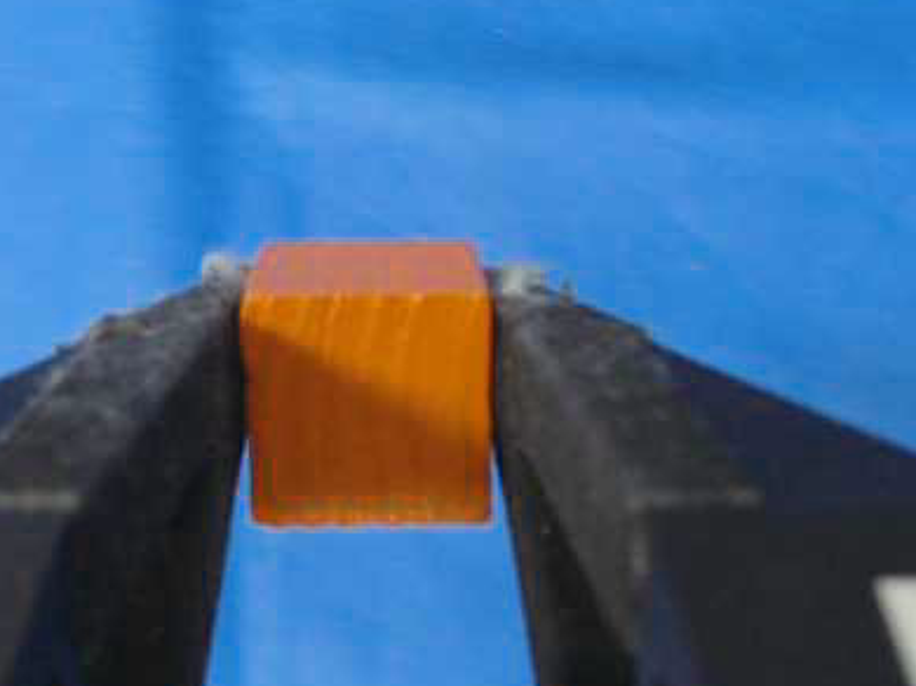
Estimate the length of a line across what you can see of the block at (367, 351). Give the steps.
Real size ≈ 2.9 cm
Edge pixels: (367, 243), (367, 525)
Size in pixels = 525 - 243 = 282 px
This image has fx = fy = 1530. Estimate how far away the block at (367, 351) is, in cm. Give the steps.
Distance from the camera = focal length × real size / size in pixels = 1530 × 2.9 / 282 = 15.7 cm
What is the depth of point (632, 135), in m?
0.35
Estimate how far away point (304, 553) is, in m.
0.37
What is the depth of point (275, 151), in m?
0.35
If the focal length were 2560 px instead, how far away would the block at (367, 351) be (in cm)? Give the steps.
Distance from the camera = focal length × real size / size in pixels = 2560 × 2.9 / 282 = 26.3 cm
